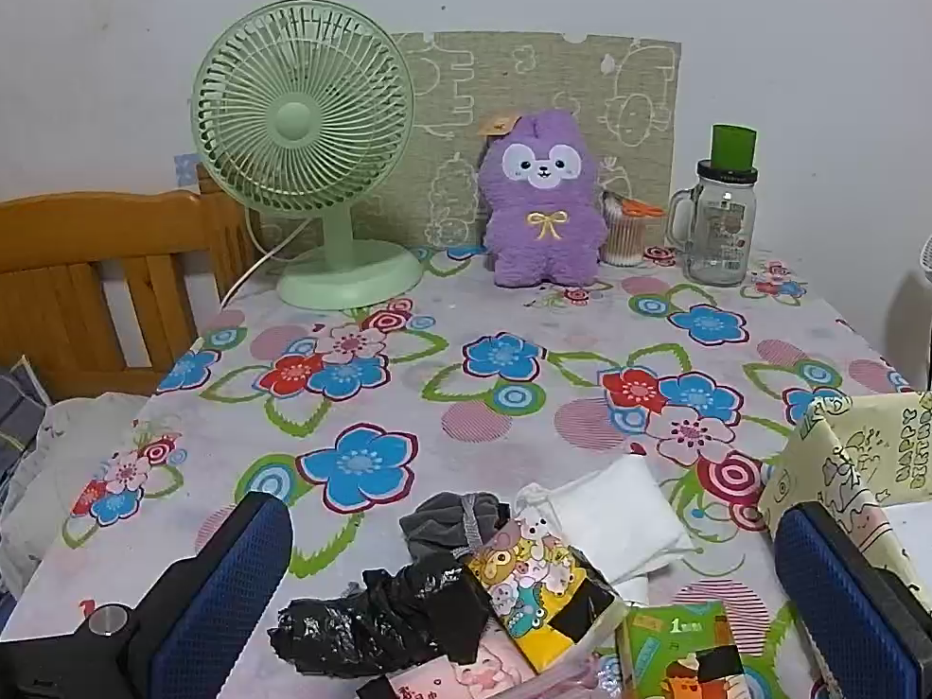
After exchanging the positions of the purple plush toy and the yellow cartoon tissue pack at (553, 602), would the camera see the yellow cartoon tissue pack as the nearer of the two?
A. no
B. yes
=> A
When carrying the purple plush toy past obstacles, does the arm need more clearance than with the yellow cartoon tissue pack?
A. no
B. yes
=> B
